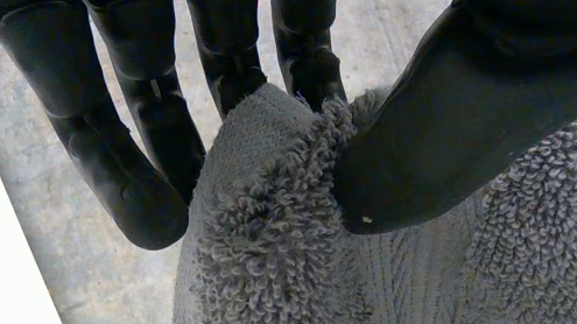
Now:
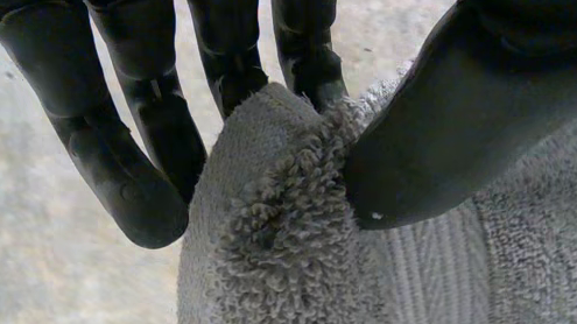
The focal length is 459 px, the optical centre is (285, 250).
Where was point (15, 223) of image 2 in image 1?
[74, 194]
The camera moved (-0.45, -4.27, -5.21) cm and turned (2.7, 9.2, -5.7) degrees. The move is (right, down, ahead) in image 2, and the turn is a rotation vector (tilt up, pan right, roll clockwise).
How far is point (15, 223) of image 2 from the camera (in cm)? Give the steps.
Match in image 1: (74, 194)
Lens distortion: small
Without the rotation = (74, 194) rotated by (-2.7, -9.2, 5.7) degrees = (-15, 185)
Disparity in y = 185 - 223 = -38 px
Pixels from centre = 185 - 250 = -65 px
Depth = (focal length × move down - pixels from centre × move ahead) / disparity = (459 × (-4.27) - (-65) × (-5.21)) / (-38) = (-1959.93 - 338.65) / (-38) = -2298.58 / (-38) = 60.5 cm
